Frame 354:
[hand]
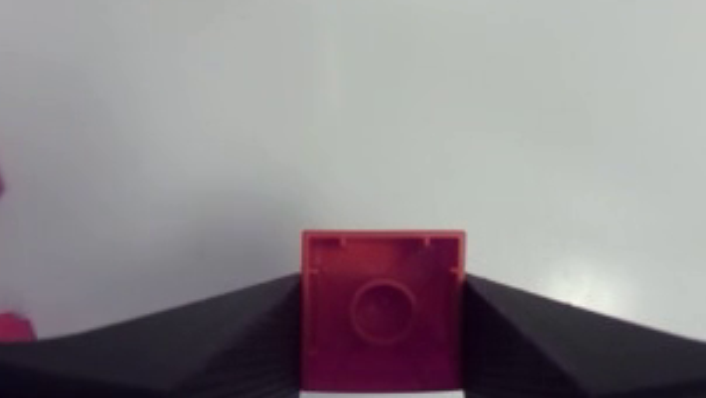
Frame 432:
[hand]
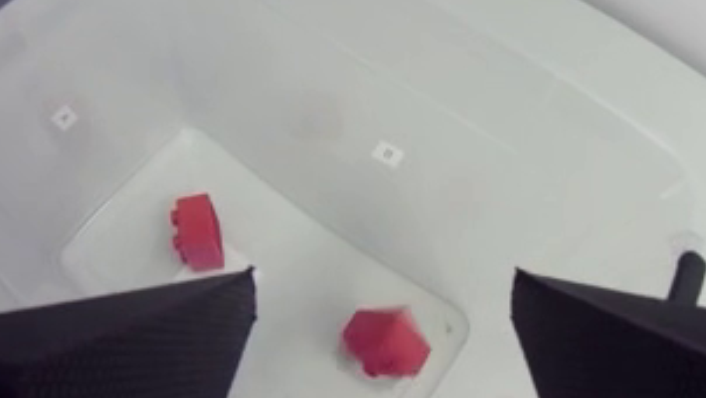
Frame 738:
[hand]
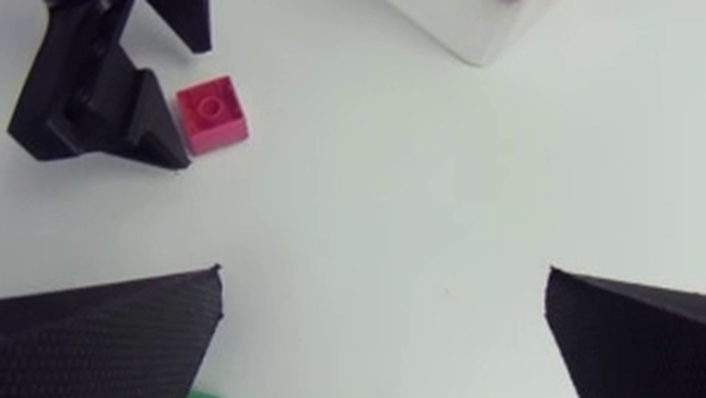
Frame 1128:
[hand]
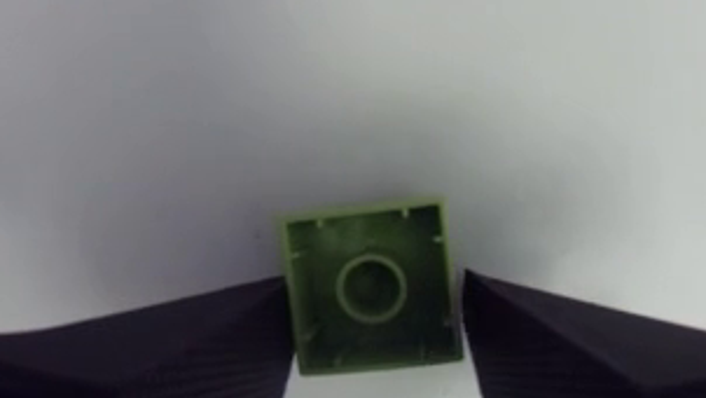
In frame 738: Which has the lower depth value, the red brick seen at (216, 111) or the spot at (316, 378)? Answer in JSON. {"estimate": "spot at (316, 378)"}
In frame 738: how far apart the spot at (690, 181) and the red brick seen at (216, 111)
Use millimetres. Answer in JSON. {"estimate_mm": 304}
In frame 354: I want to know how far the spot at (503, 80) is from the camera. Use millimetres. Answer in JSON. {"estimate_mm": 200}
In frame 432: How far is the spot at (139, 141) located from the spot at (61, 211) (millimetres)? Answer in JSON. {"estimate_mm": 72}
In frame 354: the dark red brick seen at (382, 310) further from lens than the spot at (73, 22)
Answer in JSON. {"estimate": false}
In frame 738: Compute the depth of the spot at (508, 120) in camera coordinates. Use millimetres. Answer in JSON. {"estimate_mm": 313}
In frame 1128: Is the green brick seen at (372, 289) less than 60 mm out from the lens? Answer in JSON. {"estimate": false}
